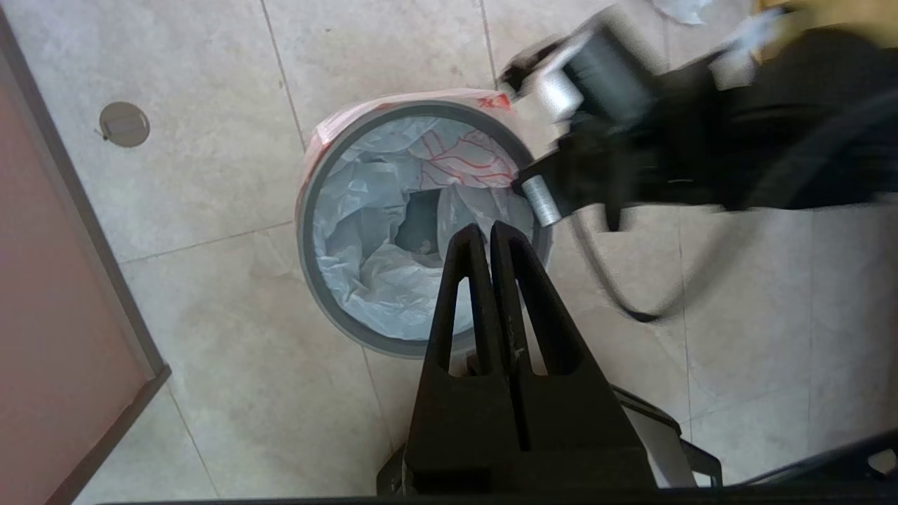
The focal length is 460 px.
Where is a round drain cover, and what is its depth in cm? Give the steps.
Location: (124, 124)
Edges: (124, 102), (124, 147)
Size in the image = 147 - 102 = 45 px
Actual size ≈ 6.1 cm
Depth = focal length * actual size / size in the image = 460 * 6.1 / 45 = 62.4 cm
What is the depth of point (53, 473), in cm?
47.9
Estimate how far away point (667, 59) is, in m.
0.747
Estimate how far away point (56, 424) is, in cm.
49.7
